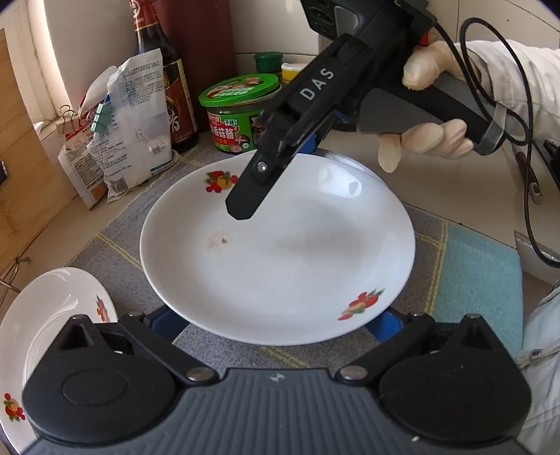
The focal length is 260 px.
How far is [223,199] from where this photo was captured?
0.206 meters

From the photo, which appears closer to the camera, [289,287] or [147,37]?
[289,287]

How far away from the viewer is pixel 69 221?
26.7 cm

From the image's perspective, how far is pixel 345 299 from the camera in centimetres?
14.2

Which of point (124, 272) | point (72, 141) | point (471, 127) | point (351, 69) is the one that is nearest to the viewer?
point (351, 69)

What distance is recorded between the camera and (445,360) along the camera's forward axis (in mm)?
56

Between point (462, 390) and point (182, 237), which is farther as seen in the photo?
point (182, 237)

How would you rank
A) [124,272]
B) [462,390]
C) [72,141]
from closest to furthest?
[462,390] → [124,272] → [72,141]

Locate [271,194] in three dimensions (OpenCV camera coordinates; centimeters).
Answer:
(-0.5, -3.3, 21.7)

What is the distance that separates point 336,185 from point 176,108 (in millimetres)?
233

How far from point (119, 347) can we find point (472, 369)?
0.117m

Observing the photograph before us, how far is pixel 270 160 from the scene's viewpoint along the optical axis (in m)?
0.127

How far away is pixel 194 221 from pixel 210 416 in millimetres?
154

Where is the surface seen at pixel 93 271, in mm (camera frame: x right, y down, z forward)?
(-184, 37, 210)

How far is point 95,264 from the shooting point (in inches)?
8.43

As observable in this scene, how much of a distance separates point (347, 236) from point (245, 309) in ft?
0.289

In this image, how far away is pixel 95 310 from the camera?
166 mm

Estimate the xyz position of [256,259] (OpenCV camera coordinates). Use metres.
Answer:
(-0.015, 0.017, 0.172)

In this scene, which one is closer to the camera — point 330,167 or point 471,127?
point 471,127

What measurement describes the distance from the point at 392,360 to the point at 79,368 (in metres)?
0.090

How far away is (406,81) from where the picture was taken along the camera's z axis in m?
0.127

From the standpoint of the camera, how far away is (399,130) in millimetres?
156

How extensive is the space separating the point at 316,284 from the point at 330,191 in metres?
0.085
